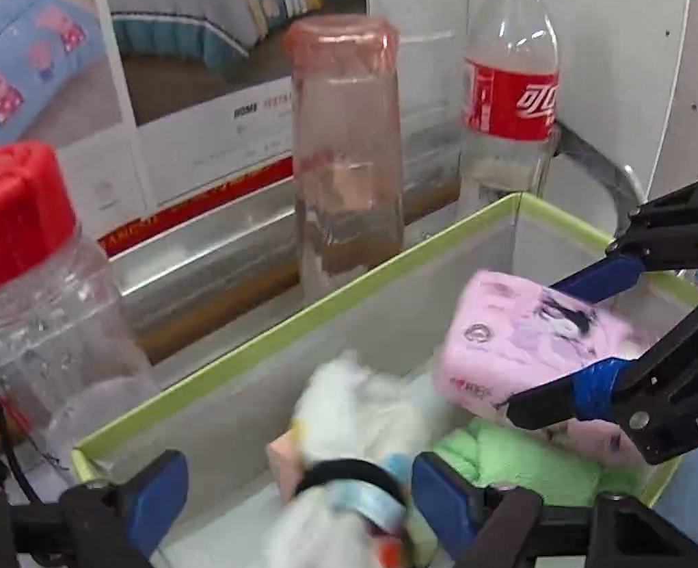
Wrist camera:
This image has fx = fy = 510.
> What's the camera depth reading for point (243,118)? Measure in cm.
31
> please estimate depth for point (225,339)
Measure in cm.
29
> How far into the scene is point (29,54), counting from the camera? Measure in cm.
20
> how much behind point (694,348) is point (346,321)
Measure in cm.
9
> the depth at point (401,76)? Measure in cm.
41
